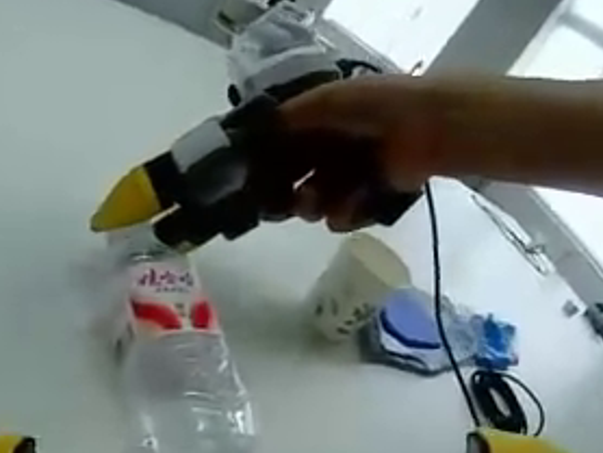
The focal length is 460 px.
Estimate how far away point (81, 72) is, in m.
0.515
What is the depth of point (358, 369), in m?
0.378
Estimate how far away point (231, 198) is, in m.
0.297
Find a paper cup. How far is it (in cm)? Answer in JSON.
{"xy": [365, 272], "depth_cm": 34.2}
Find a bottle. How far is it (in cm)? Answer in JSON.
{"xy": [183, 386], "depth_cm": 21.6}
